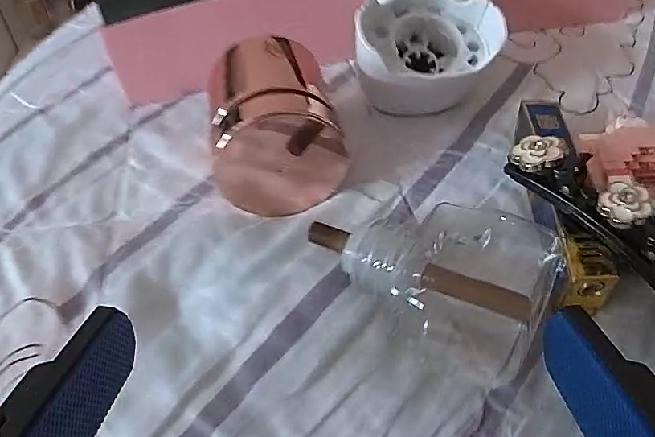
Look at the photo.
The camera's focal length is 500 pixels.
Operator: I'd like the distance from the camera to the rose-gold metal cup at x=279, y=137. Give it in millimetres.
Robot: 152
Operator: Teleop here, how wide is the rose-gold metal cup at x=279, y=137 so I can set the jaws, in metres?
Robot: 0.040
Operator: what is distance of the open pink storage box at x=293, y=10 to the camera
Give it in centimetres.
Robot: 21.5
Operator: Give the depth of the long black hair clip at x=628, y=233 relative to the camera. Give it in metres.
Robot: 0.116
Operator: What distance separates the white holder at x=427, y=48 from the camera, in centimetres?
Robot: 18.9
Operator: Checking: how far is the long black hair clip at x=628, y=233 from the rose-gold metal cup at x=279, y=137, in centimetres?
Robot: 10.6
